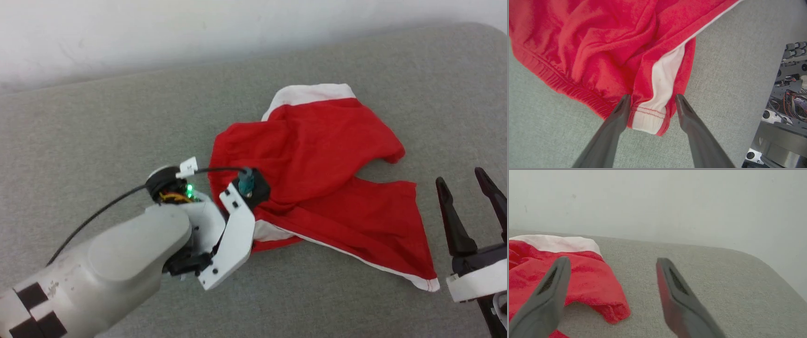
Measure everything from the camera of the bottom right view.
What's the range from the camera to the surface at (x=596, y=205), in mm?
544 mm.
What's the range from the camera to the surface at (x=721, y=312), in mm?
326 mm.
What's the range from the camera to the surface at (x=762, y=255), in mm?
684 mm.
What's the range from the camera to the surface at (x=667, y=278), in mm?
94 mm.
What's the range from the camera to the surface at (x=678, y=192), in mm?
550 mm.
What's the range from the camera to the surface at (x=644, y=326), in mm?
276 mm.
